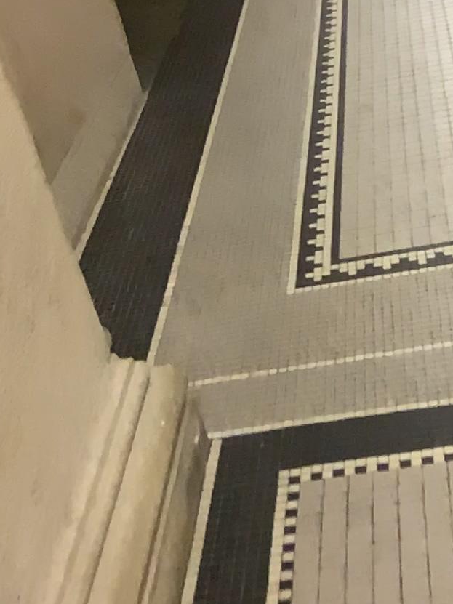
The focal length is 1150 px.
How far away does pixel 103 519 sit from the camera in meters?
1.74

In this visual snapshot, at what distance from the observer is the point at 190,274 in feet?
9.07

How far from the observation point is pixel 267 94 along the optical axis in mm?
3624

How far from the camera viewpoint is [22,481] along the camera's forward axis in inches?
62.3

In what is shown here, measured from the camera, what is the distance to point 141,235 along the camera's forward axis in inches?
118

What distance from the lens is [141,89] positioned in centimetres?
389

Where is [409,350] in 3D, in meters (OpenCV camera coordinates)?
(0.36, 0.10, 2.29)

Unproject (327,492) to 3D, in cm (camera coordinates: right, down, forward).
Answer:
(17, 33, 200)

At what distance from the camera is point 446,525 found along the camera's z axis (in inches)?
73.3

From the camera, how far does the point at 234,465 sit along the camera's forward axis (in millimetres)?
2132

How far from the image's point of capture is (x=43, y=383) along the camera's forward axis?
1697 millimetres
